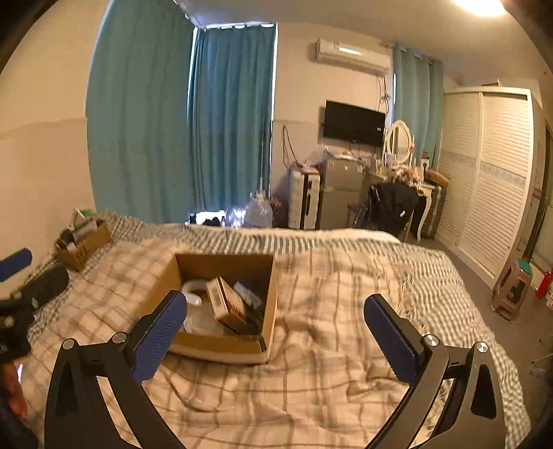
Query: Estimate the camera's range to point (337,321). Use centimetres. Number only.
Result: 38.2
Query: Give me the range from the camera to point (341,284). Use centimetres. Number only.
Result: 44.3
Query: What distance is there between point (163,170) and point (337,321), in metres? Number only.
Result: 1.832
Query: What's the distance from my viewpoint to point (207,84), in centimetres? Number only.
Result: 193.0
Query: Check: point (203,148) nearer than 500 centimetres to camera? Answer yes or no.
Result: yes
